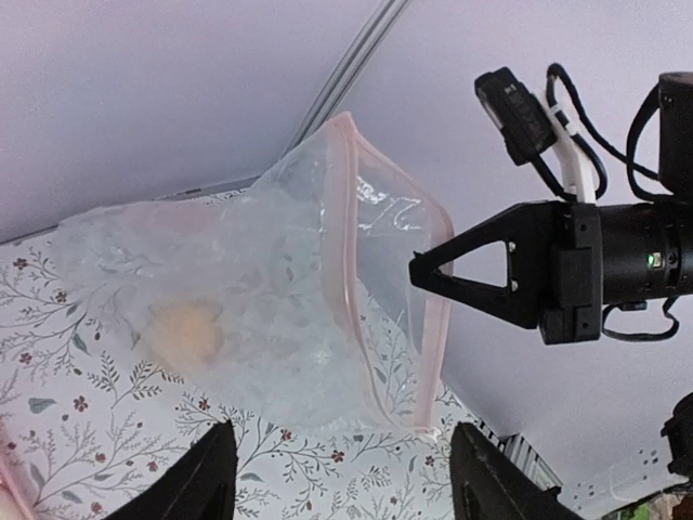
### Which way to the green leaf at (78, 341) from the tool tip, left or right?
left

### Project the fingertip-to-green leaf at (78, 341) vector onto the approach axis: how long is it? I need it in centimeters.
20

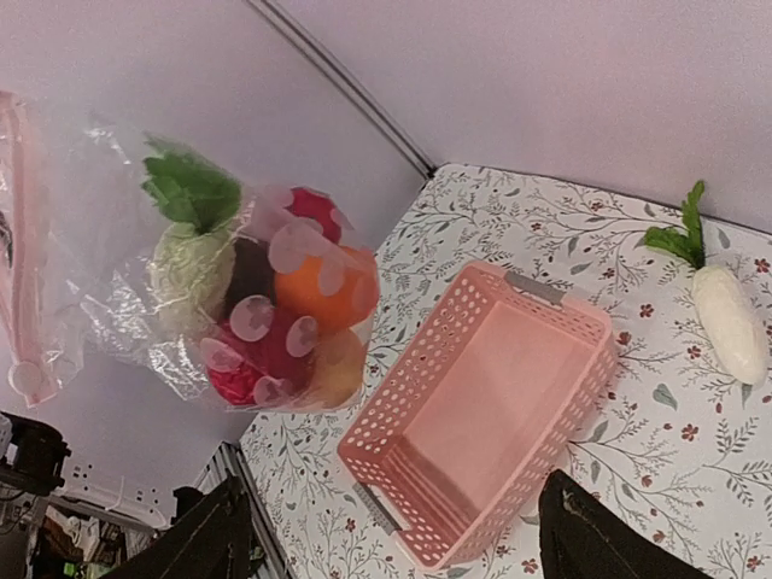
### Which way to the pink basket at (465, 427) from the tool tip, left or right?
right

### Project the fingertip-to-pink basket at (465, 427) vector onto the approach axis: how long is it? I need it in centimeters.
29

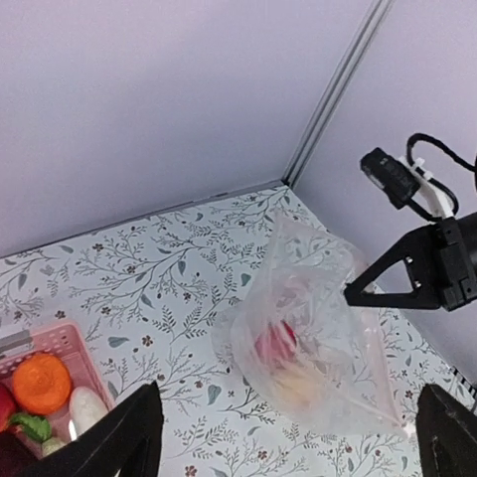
### Which way to the orange ball at (41, 380) from the tool tip, left or right?
left

### Project the fingertip-to-green leaf at (35, 426) vector onto the approach axis: how long is it? I need it in centimeters.
9

